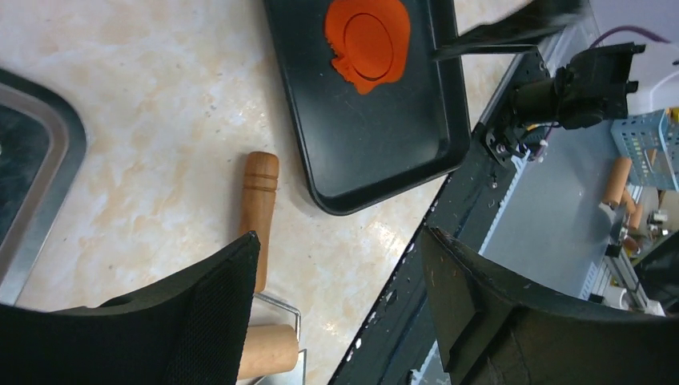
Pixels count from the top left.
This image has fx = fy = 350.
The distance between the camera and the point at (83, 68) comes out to 9.2 inches.
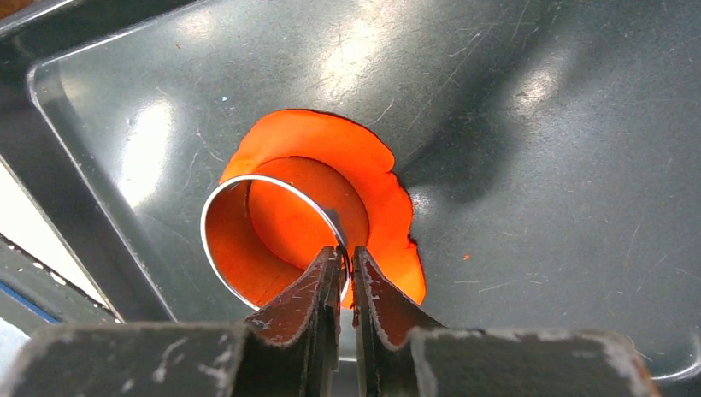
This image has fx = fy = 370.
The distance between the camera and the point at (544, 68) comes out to 5.0 inches.
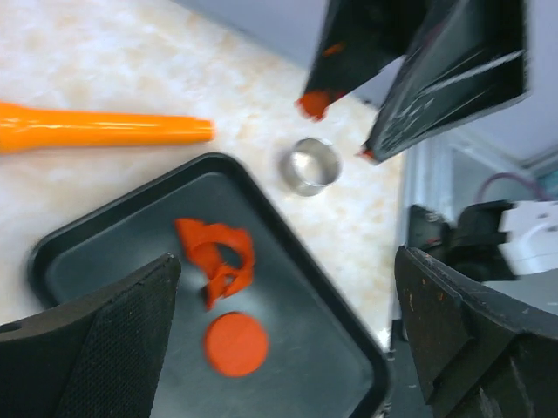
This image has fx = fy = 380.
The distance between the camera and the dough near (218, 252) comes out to 16.4 inches.
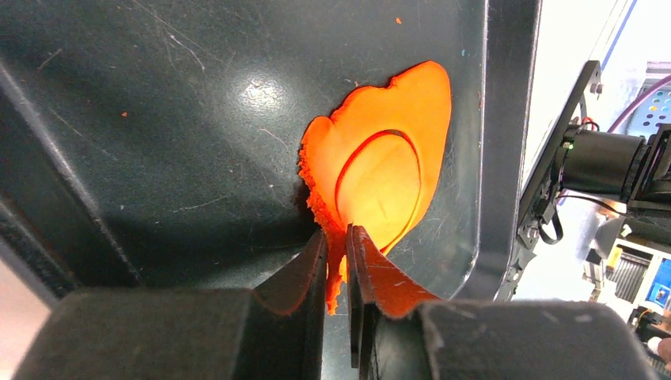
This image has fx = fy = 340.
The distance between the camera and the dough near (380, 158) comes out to 6.3 inches.
